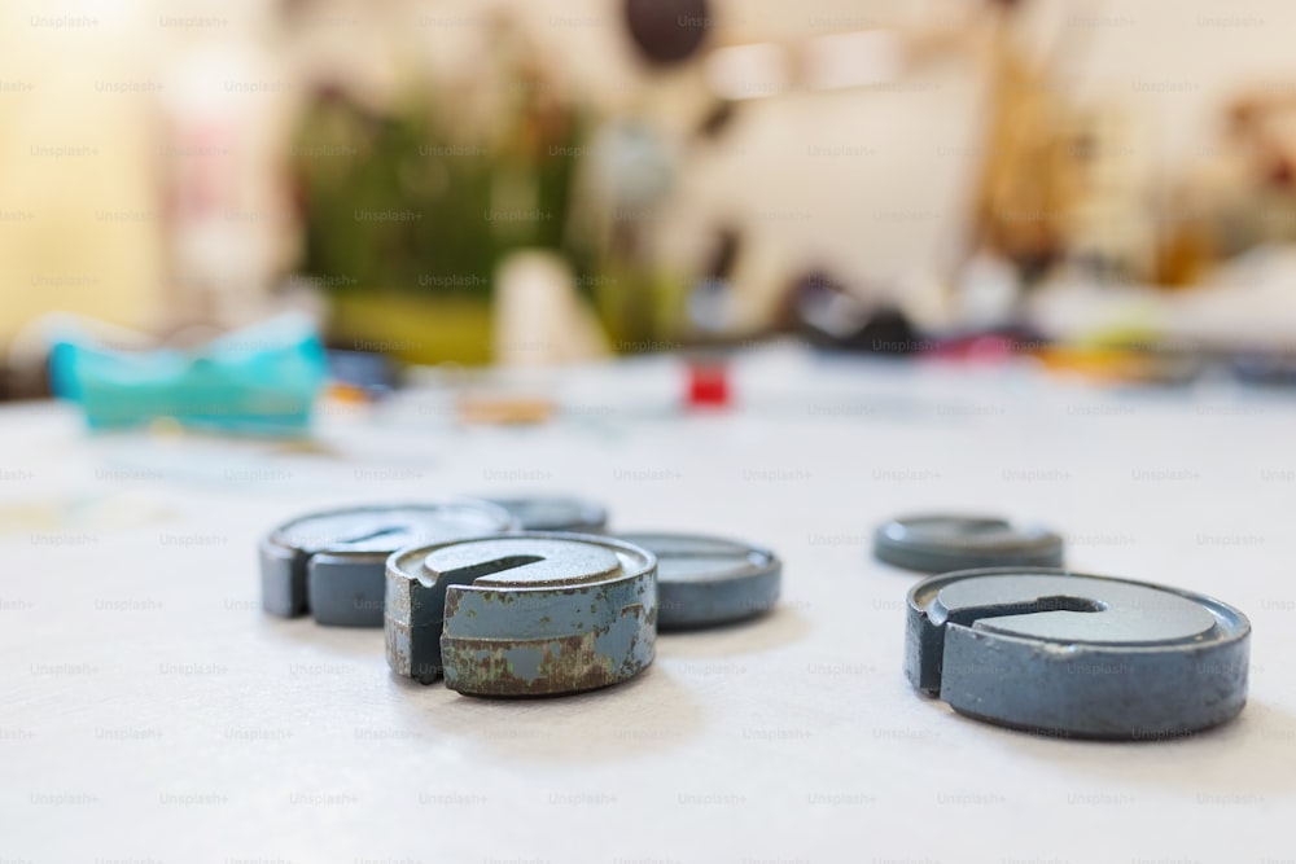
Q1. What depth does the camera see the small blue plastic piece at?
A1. 764 mm

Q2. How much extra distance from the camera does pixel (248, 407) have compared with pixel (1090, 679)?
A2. 371 mm

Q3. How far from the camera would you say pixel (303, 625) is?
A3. 467 mm

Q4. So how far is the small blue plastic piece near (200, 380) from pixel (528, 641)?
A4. 398 mm

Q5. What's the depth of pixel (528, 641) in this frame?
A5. 411 mm

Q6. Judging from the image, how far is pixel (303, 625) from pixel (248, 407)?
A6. 314 mm

